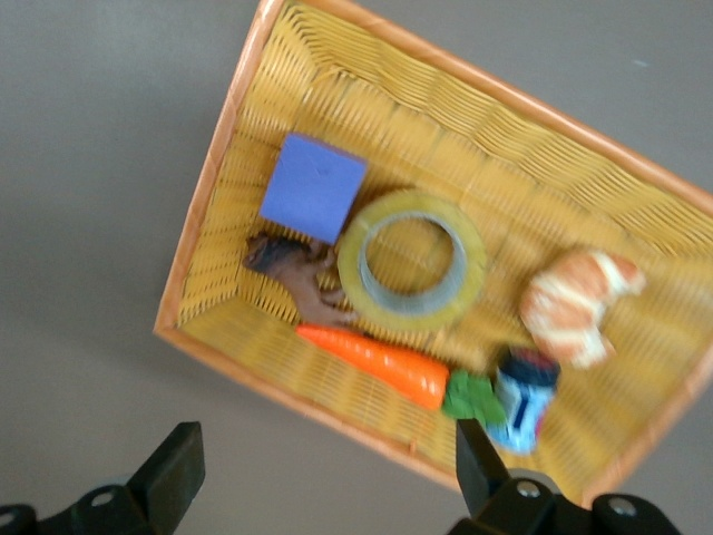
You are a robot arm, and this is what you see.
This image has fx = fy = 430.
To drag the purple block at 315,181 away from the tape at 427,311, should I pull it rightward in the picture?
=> no
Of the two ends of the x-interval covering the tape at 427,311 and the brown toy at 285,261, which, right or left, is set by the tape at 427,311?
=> right
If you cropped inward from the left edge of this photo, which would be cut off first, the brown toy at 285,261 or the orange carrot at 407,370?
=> the brown toy
